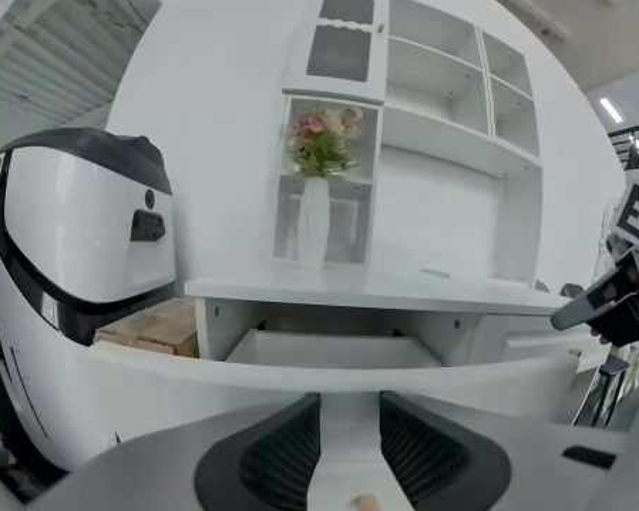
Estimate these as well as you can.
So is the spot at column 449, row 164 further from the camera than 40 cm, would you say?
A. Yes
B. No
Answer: A. Yes
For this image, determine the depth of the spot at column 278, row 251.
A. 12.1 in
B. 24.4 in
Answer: B. 24.4 in
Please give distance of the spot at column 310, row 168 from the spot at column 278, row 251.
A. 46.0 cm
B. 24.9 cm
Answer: B. 24.9 cm
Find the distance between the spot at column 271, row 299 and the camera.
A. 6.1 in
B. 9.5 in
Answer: B. 9.5 in
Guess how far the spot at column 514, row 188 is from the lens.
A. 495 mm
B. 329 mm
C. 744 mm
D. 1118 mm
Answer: C. 744 mm
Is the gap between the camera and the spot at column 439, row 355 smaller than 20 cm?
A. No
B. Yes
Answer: A. No
